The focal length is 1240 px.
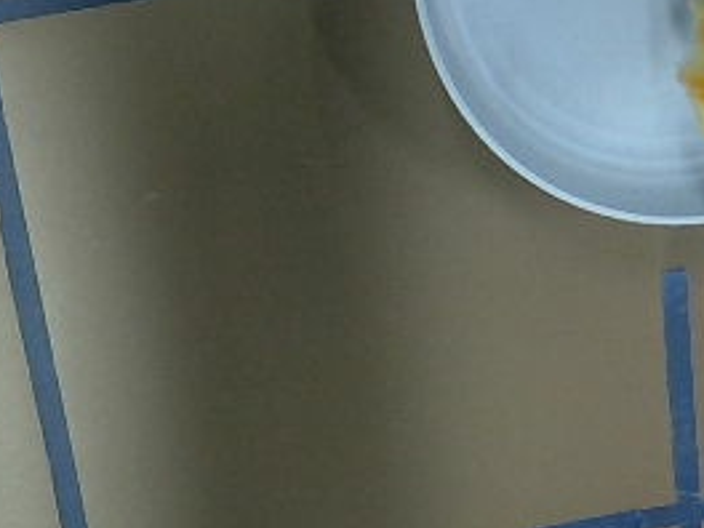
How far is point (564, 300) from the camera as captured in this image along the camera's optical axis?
0.483 metres

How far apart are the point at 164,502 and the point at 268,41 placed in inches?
7.08

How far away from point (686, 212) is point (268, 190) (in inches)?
5.83

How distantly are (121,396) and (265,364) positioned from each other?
5.6cm

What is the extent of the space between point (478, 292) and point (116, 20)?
0.552 feet

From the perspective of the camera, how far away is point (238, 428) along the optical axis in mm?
471

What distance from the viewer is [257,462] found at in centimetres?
47.6

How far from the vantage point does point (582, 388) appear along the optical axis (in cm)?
49.4

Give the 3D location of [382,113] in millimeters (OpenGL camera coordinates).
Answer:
(11, 54, -452)

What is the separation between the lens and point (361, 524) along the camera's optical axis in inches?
19.32

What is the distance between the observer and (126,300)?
0.450 meters

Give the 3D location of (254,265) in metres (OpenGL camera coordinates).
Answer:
(-0.036, 0.000, -0.456)

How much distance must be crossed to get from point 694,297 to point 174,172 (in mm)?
204

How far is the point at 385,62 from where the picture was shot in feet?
1.468

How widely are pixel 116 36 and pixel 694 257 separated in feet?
0.761

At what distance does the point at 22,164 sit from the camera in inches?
16.95

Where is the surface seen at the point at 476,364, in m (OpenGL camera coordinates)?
(0.047, -0.038, -0.483)

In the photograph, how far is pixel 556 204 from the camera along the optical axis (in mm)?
473
